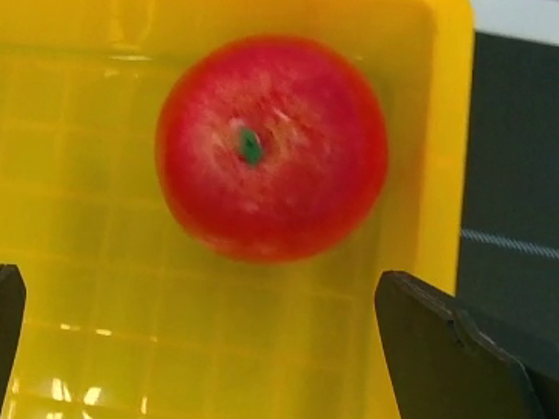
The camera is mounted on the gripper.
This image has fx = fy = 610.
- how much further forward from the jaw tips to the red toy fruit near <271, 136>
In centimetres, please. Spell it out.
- Four centimetres.
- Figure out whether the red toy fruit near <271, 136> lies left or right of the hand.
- Right.
